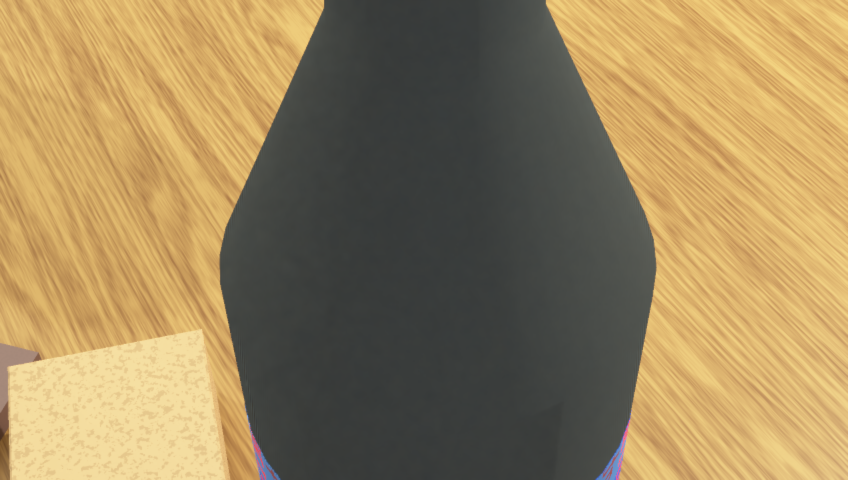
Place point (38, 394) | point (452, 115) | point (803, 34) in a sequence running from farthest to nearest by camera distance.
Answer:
1. point (803, 34)
2. point (38, 394)
3. point (452, 115)

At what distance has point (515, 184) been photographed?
178 millimetres

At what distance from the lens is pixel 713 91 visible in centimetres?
52.6

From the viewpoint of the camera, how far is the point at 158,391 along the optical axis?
0.383 meters

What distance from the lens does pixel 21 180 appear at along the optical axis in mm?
496

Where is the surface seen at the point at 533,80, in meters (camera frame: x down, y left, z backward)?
(-0.022, -0.015, -0.175)

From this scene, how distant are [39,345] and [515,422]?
288 mm

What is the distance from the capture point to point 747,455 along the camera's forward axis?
405mm

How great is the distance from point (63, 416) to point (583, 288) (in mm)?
234

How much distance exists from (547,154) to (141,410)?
0.233 meters

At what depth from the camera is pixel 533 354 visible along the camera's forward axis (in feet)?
0.622

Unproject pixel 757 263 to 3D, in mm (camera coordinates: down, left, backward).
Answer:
(9, -124, -461)

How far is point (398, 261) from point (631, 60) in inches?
15.00

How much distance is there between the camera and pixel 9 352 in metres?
0.425

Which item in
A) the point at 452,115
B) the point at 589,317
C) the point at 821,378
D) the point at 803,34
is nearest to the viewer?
the point at 452,115

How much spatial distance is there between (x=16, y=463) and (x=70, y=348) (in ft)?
0.254

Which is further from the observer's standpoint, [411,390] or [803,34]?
[803,34]

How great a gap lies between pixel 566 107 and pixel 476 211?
2.1 cm

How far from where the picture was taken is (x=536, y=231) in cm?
18.2

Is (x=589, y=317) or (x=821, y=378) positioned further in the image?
(x=821, y=378)

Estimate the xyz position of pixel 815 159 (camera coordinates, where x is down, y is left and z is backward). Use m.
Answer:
(-0.032, -0.157, -0.497)

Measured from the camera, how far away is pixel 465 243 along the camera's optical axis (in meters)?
0.179

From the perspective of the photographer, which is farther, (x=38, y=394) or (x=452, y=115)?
(x=38, y=394)
